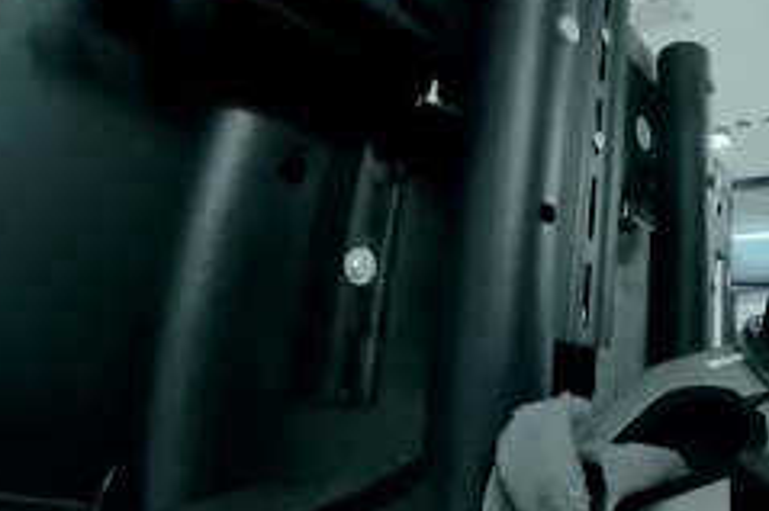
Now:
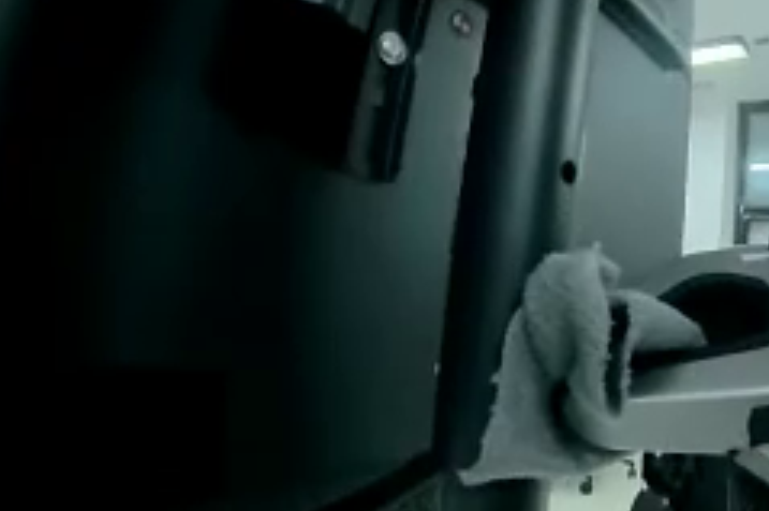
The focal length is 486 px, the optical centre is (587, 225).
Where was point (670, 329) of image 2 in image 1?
moved
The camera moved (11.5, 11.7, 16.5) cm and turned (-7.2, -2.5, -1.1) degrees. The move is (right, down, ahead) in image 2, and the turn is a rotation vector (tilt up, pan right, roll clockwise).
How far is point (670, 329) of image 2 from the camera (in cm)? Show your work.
Same point in image 1: it moved, so can't triangulate
Depth by eye ≈ 16.1 cm
